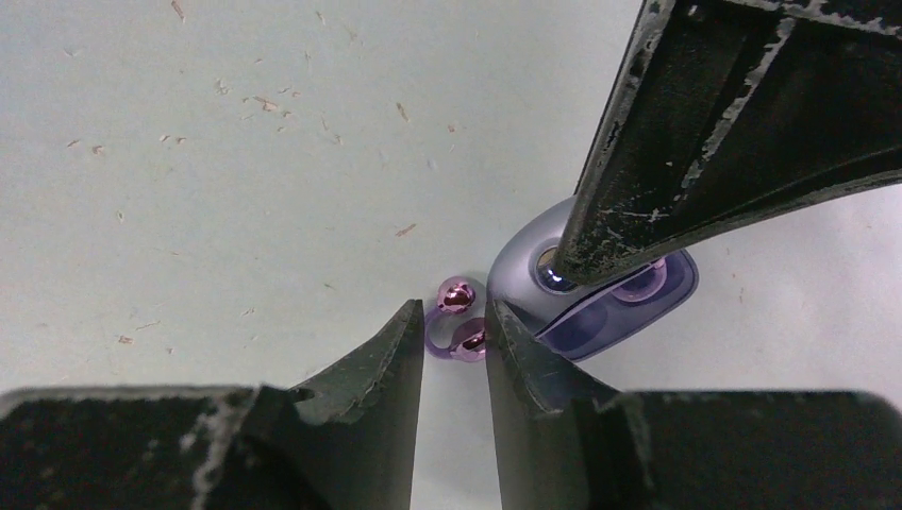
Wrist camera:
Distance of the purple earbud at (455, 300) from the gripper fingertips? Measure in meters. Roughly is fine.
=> 0.01
